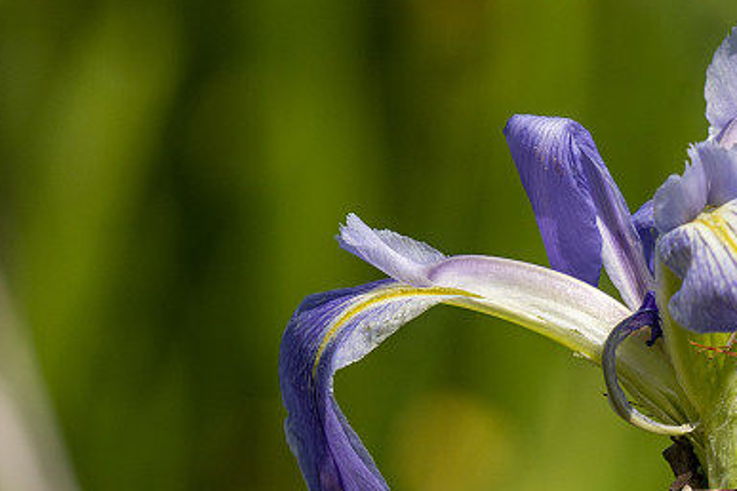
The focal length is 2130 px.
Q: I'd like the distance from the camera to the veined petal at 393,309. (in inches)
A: Roughly 12.1 in
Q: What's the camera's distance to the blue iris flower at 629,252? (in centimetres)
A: Roughly 31.7 cm
